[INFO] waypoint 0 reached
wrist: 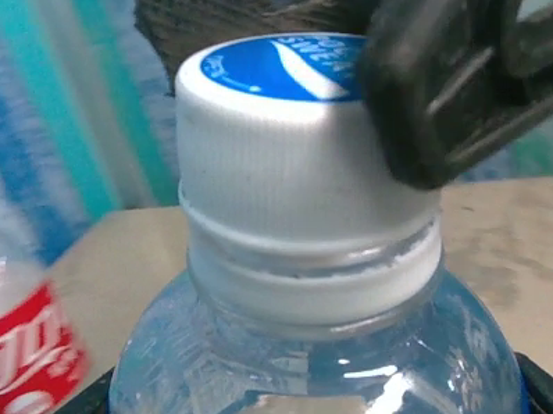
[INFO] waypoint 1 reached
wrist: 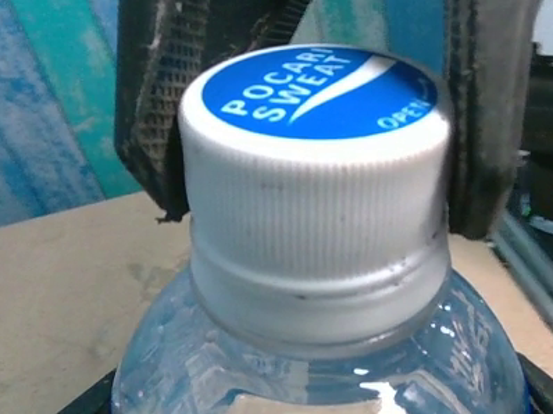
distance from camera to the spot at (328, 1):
63 cm
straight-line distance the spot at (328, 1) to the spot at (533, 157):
34 cm
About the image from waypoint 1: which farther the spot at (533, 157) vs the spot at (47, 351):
The spot at (47, 351)
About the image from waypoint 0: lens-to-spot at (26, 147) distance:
71 cm
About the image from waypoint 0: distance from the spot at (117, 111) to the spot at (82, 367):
54 cm
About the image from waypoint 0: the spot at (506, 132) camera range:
6 cm
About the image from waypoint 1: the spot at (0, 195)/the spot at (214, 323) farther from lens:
The spot at (0, 195)
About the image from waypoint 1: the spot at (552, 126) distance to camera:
36 cm
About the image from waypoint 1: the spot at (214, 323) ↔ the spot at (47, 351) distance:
45 cm
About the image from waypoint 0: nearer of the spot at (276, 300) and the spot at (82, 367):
The spot at (276, 300)
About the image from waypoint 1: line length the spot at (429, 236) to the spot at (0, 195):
76 cm
